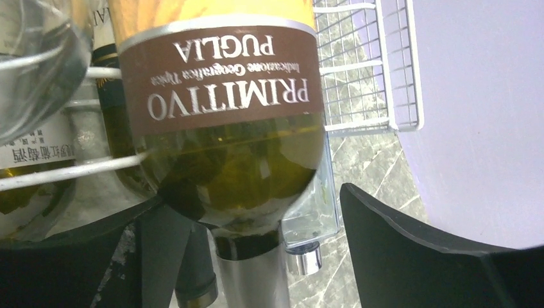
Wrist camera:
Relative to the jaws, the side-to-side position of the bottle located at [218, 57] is 1.1 cm left.
